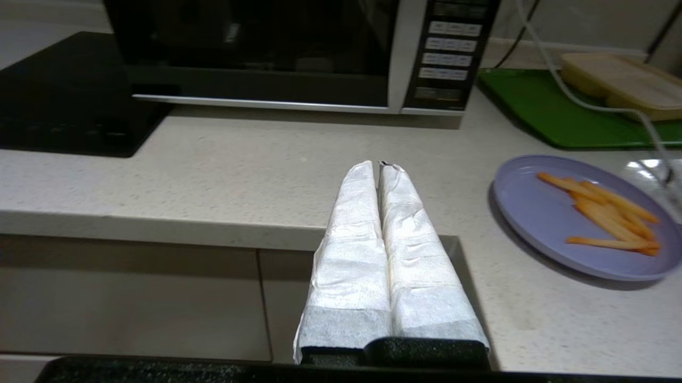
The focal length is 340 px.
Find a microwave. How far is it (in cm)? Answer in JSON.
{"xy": [363, 56], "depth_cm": 44.6}
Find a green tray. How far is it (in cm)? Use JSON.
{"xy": [574, 128], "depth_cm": 55.8}
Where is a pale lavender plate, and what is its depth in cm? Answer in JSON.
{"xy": [543, 217], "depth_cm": 39.3}
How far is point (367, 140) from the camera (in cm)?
48.6
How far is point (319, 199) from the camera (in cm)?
38.7
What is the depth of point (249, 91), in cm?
47.1
